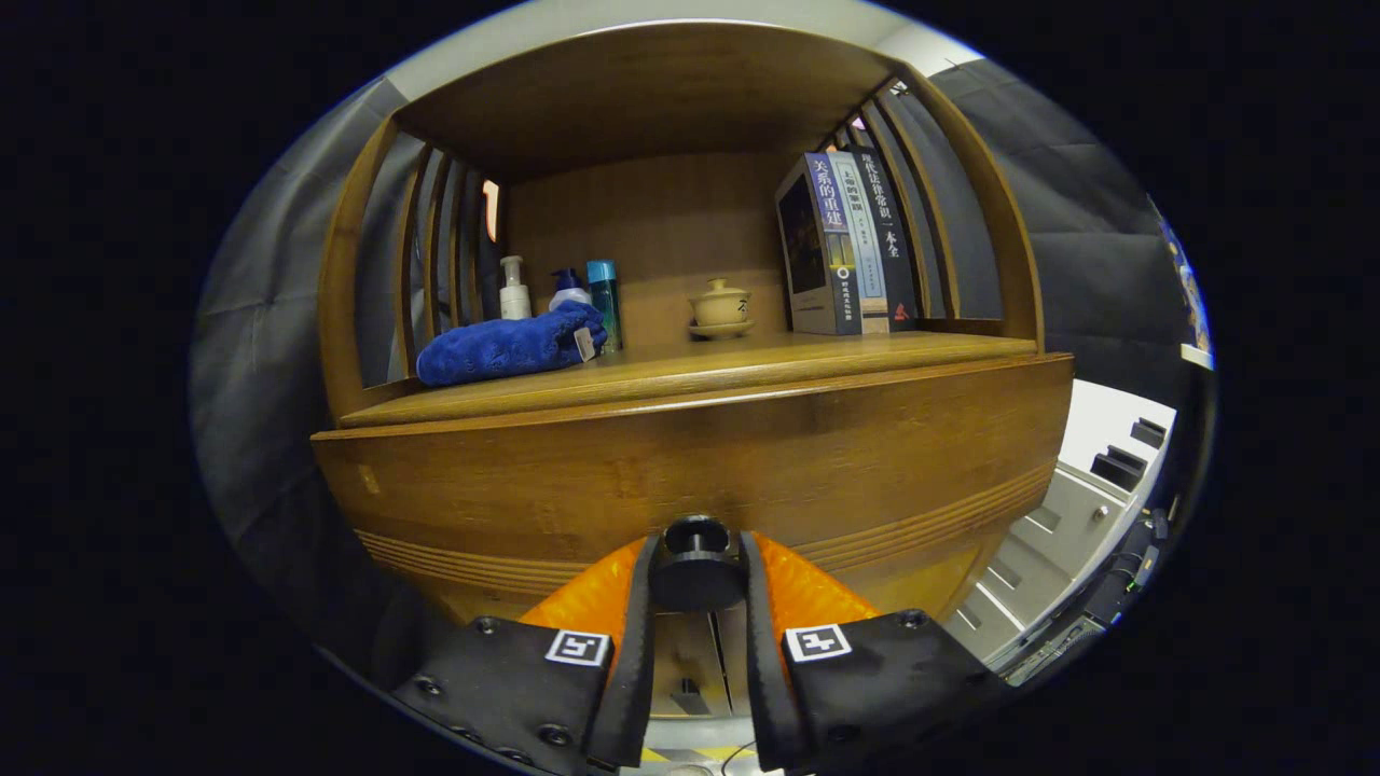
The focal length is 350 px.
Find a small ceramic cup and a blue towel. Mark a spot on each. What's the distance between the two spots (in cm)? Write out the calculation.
Small ceramic cup: at (720, 305), depth: about 46.1 cm
Blue towel: at (496, 348), depth: about 28.7 cm
Difference across the image: about 23.6 cm
Depth difference = 46.1 - 28.7 = 17.4 cm
Total distance = sqrt(difference across the image^2 + depth difference^2) = sqrt(23.6^2 + 17.4^2) = 29.3 cm
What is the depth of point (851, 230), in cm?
32.7
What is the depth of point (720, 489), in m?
0.157
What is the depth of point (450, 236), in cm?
33.8
